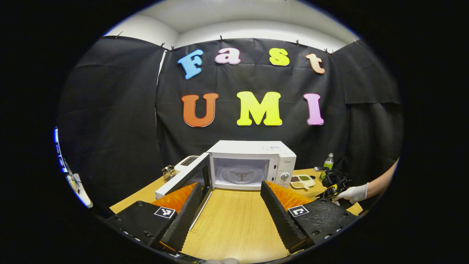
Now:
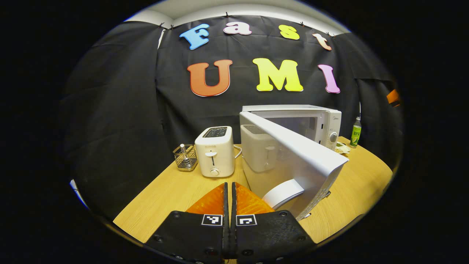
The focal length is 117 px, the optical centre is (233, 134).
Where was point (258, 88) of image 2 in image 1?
[238, 122]
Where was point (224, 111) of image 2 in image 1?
[208, 140]
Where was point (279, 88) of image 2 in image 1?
[257, 122]
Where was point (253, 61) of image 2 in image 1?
[237, 94]
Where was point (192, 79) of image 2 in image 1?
[185, 109]
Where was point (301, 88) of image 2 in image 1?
[280, 122]
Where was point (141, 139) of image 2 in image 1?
[142, 154]
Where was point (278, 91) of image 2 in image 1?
[257, 126]
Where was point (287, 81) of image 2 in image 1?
[267, 116]
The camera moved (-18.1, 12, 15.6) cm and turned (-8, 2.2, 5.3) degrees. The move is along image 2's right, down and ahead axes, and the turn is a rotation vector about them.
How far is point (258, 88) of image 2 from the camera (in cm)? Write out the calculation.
Match in image 1: (238, 122)
Lens distortion: too large to triangulate
Depth ≈ 72.6 cm
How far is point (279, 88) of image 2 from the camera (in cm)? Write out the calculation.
Match in image 1: (257, 122)
Lens distortion: too large to triangulate
Depth ≈ 72.0 cm
